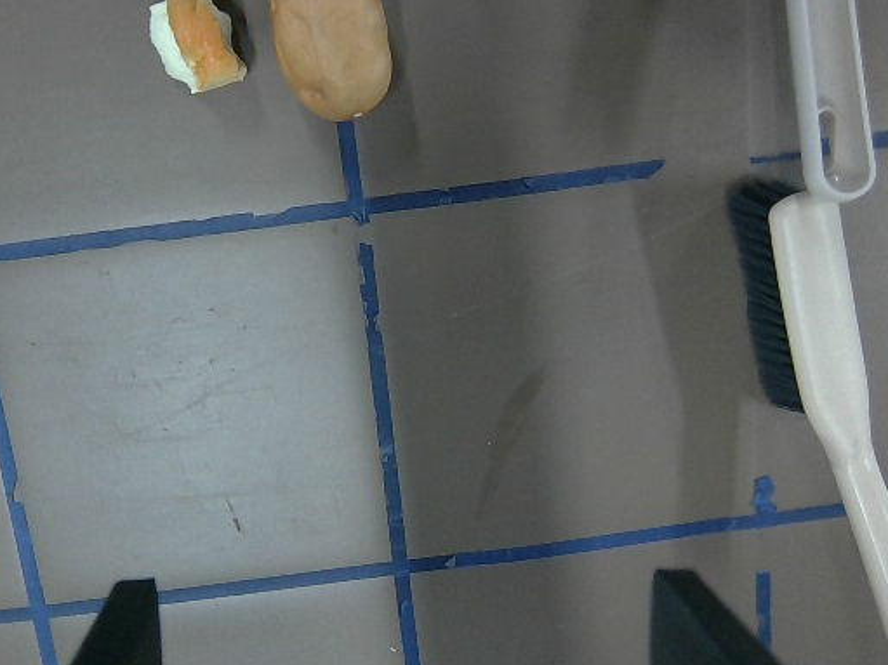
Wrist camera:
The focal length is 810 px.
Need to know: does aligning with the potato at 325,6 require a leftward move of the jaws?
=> yes
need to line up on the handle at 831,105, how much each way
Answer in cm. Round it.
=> 23 cm right and 13 cm up in the gripper frame.
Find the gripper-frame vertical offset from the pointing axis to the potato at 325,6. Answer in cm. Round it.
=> In the gripper frame, the vertical correction needed to align with the potato at 325,6 is 18 cm up.
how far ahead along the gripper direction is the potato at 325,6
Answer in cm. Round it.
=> 26 cm along the approach axis.
